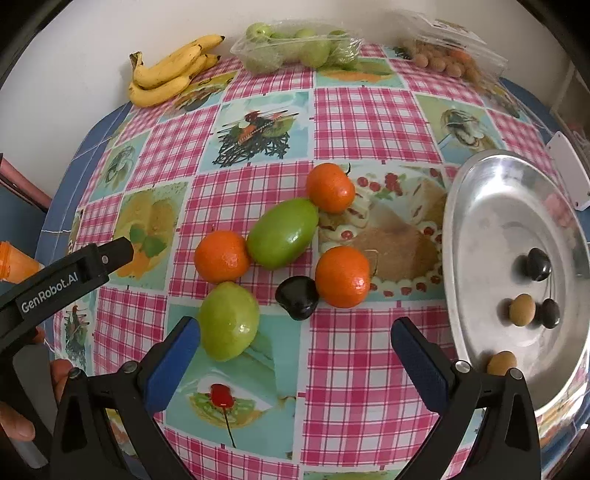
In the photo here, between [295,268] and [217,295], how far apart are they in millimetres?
58

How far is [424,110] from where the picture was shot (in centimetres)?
18.6

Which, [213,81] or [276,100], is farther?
[213,81]

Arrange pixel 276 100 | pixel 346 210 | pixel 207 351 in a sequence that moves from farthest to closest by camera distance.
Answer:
pixel 276 100
pixel 346 210
pixel 207 351

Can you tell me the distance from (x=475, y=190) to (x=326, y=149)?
138 millimetres

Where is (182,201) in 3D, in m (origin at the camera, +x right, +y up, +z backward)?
(-0.110, 0.052, -0.200)

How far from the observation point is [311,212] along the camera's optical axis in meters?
0.145

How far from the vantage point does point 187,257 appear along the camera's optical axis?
0.180 m

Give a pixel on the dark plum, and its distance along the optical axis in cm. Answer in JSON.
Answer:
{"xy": [297, 297], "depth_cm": 13.4}

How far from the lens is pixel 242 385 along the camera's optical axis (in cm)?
13.9

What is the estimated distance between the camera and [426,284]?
139 mm

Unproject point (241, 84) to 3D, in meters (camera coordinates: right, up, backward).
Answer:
(-0.076, 0.243, -0.252)

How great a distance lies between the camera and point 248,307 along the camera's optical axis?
0.130 meters

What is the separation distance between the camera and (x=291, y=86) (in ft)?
0.744

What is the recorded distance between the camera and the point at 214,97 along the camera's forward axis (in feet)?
0.830

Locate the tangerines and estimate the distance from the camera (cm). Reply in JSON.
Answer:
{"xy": [342, 276], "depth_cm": 12.1}

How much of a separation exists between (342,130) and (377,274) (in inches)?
5.57

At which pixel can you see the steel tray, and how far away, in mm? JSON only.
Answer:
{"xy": [475, 206], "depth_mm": 143}

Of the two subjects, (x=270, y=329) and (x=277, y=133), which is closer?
(x=270, y=329)

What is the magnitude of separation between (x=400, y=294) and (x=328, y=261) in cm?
6.0
